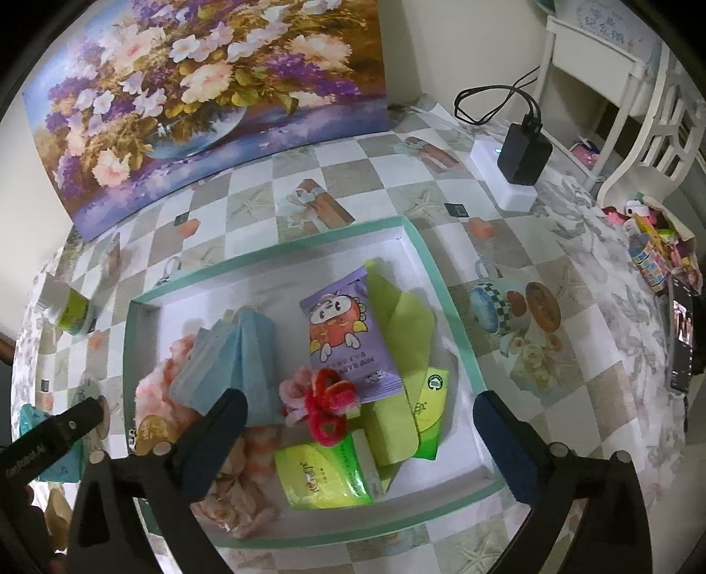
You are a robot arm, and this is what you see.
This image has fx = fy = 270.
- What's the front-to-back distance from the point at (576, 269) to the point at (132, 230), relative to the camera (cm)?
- 6.6 cm farther.
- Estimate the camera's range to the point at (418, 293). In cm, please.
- Approximately 22.0 cm.
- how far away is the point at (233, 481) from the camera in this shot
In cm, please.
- Depth: 14.5 cm.
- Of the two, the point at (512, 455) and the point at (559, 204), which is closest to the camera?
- That would be the point at (512, 455).
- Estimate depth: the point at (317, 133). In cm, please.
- That's 32.1 cm.
